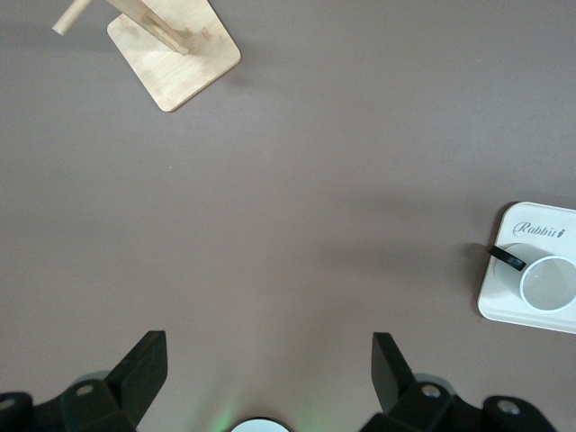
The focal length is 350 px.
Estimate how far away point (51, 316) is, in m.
0.67
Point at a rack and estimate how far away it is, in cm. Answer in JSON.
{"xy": [175, 58], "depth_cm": 56.2}
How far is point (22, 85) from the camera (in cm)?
58.5
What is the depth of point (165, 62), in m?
0.56
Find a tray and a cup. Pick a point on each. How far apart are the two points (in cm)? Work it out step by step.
Tray: pixel (540, 226), depth ≈ 60.2 cm
Cup: pixel (547, 283), depth ≈ 58.7 cm
Gap in the image plane ≈ 9.8 cm
Depth gap = 60.2 - 58.7 = 1.5 cm
Distance = √(gap in the image plane² + depth gap²) = √(9.8² + 1.5²) = 9.9 cm
